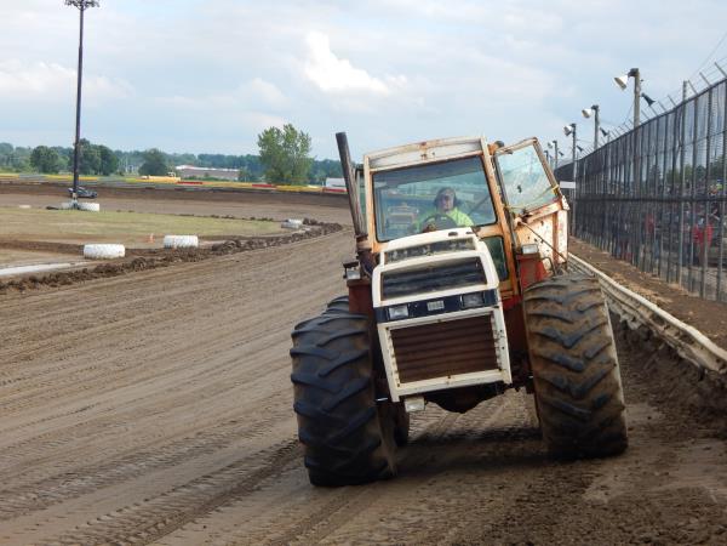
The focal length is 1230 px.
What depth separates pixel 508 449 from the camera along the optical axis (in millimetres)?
9508

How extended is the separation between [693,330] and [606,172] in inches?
965

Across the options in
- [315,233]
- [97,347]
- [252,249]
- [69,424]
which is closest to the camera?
[69,424]

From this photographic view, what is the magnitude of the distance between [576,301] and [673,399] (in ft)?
11.4

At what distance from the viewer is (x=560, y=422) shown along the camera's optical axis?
8.12 metres

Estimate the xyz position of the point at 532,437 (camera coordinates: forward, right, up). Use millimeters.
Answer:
(9961, 1370, -1330)

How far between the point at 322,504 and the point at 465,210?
267cm

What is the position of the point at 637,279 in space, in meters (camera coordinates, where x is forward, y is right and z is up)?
(24.14, 5.39, -0.13)

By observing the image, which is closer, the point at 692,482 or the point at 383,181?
the point at 692,482

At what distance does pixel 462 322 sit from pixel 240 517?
1945 millimetres

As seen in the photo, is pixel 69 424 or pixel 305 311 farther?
pixel 305 311

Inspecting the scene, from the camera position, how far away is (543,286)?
8438 millimetres

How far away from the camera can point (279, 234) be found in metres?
51.0

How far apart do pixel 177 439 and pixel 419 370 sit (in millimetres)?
3486

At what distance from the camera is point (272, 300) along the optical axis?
2420 cm

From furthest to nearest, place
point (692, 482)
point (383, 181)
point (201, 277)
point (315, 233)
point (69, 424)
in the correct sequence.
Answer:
point (315, 233), point (201, 277), point (69, 424), point (383, 181), point (692, 482)

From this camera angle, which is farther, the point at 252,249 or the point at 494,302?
the point at 252,249

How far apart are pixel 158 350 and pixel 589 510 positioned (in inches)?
455

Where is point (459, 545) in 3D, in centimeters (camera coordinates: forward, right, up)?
(629, 49, -139)

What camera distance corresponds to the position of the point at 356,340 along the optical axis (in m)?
8.25

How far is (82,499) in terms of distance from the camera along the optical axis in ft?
27.8

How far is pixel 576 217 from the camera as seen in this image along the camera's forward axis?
51219 mm

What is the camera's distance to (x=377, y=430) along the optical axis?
827 cm
